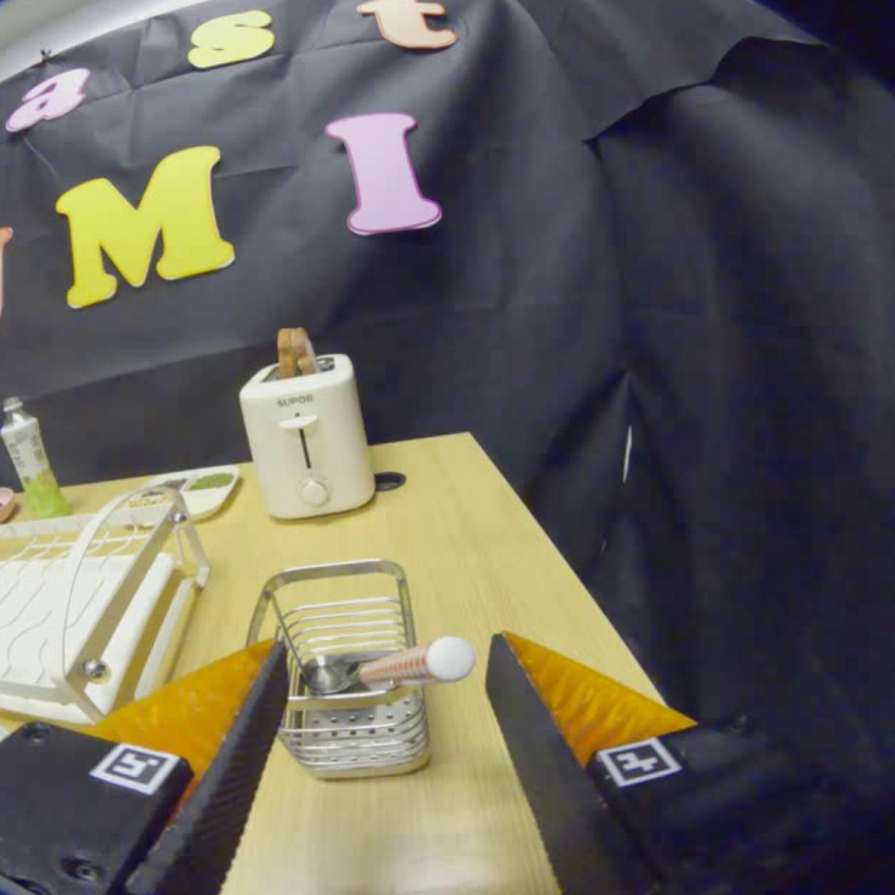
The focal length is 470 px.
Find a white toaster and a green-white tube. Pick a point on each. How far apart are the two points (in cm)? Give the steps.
White toaster: pixel (308, 436), depth ≈ 45.0 cm
Green-white tube: pixel (32, 459), depth ≈ 52.3 cm
Offset across the image ≈ 43.5 cm
Depth offset = 52.3 - 45.0 = 7.3 cm
Total distance = √(offset across the image² + depth offset²) = √(43.5² + 7.3²) = 44.1 cm
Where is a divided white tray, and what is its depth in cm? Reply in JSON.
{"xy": [193, 489], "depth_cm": 60.9}
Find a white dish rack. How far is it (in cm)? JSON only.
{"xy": [22, 603], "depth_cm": 32.8}
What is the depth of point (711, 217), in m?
0.432
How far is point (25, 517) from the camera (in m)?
0.599
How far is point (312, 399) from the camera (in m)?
0.438
